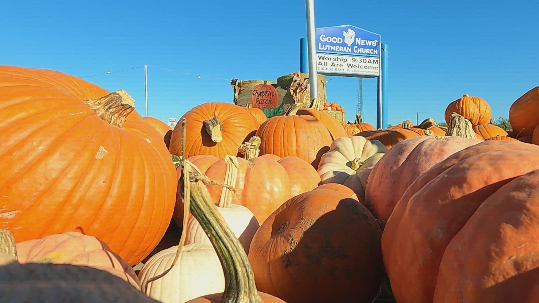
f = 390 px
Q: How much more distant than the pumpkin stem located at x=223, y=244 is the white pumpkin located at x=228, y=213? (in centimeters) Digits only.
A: 34.1
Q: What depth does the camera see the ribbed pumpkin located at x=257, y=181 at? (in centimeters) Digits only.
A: 95.9
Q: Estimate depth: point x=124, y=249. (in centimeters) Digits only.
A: 68.0
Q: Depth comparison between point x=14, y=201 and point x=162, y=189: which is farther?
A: point x=162, y=189
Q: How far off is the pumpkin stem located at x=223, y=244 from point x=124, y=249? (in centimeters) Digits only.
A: 30.8
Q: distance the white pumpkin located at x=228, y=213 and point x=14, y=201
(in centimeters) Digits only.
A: 36.8
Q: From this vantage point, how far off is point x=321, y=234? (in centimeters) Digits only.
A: 62.2
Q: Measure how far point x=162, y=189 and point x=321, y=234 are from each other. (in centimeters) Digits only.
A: 29.8
